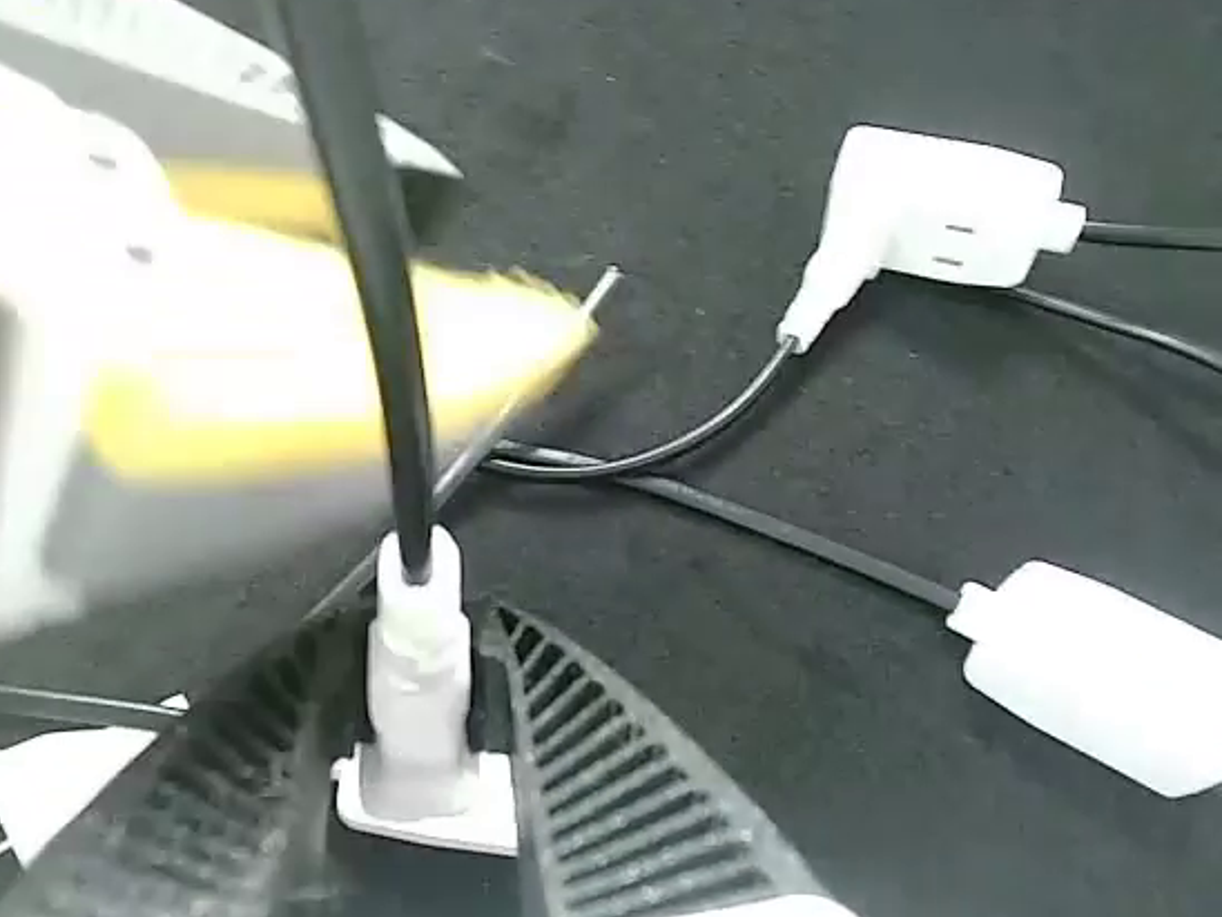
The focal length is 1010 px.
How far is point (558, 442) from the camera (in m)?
0.23
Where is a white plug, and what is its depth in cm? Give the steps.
Position in the image: (1091, 663)
Endpoints: (1064, 742), (1135, 598)
Size in the image = √((1135 - 1064)² + (742 - 598)²) = 161 px
Real size ≈ 3.3 cm
Distance = focal length × real size / size in the image = 1010 × 3.3 / 161 = 20.7 cm
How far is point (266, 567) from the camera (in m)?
0.22
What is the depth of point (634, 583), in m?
0.22
